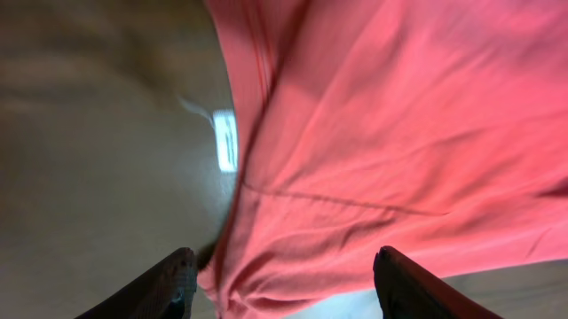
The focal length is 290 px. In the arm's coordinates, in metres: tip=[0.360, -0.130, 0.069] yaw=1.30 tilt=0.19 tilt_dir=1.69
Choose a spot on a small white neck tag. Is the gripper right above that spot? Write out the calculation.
Small white neck tag: at (224, 115)
Where the gripper would land: (261, 169)
Offset right in the picture ≈ -0.019 m
Offset up in the picture ≈ 0.032 m
Picture right, in the arm's axes = (cos(yaw), sin(yaw)) = (cos(1.30), sin(1.30)) = (0.267, 0.964)
Picture up, in the arm's axes = (-sin(yaw), cos(yaw)) = (-0.964, 0.267)
Move = offset right × picture right + offset up × picture up = -0.019 × (0.267, 0.964) + 0.032 × (-0.964, 0.267) = (-0.036, -0.010) m
Target = tip + move = (0.360, -0.130) + (-0.036, -0.010) = (0.324, -0.140) m
Length of the move = √((-0.036)² + (-0.010)²) = 0.037 m
Lined up (within 0.02 m)? 0.037 ≥ 0.02, so no
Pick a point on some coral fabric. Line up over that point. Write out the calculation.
Coral fabric: at (401, 94)
Where the gripper would land: (261, 169)
Offset right in the picture ≈ 0.078 m
Offset up in the picture ≈ 0.041 m
Picture right, in the arm's axes = (cos(yaw), sin(yaw)) = (cos(1.30), sin(1.30)) = (0.267, 0.964)
Picture up, in the arm's axes = (-sin(yaw), cos(yaw)) = (-0.964, 0.267)
Move = offset right × picture right + offset up × picture up = 0.078 × (0.267, 0.964) + 0.041 × (-0.964, 0.267) = (-0.019, 0.086) m
Target = tip + move = (0.360, -0.130) + (-0.019, 0.086) = (0.341, -0.044) m
Length of the move = √((-0.019)² + 0.086²) = 0.088 m
Lined up to begin with (within 0.02 m)? 0.088 ≥ 0.02, so no
